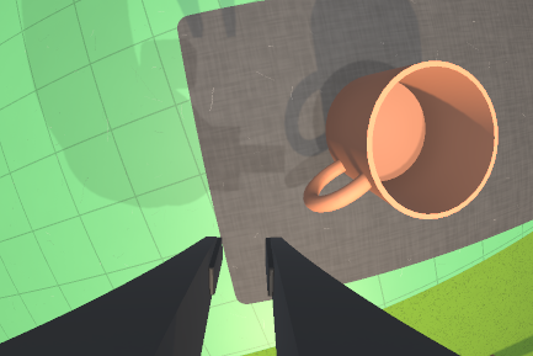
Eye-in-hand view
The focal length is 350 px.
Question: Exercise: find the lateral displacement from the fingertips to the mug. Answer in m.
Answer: 0.130 meters right

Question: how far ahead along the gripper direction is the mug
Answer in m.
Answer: 0.129 meters

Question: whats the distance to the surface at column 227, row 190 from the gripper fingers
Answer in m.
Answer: 0.132 meters

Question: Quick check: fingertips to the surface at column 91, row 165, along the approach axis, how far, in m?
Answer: 0.128 meters

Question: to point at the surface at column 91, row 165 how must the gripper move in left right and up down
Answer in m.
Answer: 0.127 meters left, then 0.017 meters up

